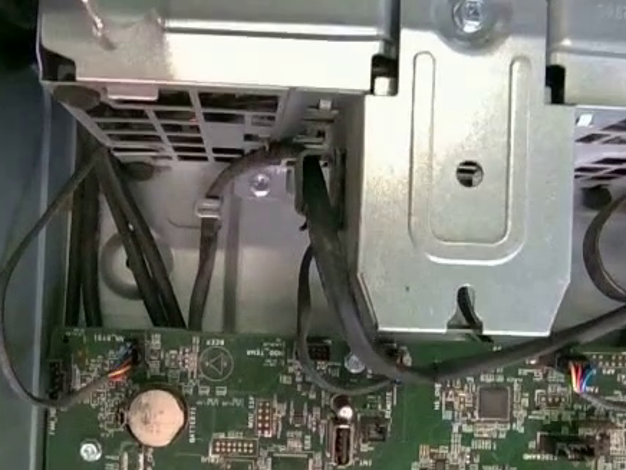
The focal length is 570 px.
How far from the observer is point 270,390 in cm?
20.3

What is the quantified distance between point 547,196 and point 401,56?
4.5 centimetres

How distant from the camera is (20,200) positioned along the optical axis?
17.3 cm

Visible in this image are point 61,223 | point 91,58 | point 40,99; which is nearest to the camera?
point 91,58

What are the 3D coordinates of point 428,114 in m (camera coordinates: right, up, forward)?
(0.025, 0.027, 0.132)

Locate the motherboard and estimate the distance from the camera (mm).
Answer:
(445, 431), 209 mm

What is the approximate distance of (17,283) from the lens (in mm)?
172

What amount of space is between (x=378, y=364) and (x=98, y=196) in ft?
0.418

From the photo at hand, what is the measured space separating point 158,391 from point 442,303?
0.111 m

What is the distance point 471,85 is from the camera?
134 mm

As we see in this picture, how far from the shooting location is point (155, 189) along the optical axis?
0.725ft

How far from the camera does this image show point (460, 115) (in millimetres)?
133

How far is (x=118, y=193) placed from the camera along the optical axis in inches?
8.13

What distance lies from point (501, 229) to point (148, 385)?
13.1 cm

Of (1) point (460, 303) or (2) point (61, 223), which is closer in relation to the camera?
(1) point (460, 303)

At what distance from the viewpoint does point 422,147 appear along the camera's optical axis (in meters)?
0.131

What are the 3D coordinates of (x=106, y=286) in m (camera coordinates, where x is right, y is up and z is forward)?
(-0.080, -0.020, 0.214)

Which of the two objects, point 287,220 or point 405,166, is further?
point 287,220
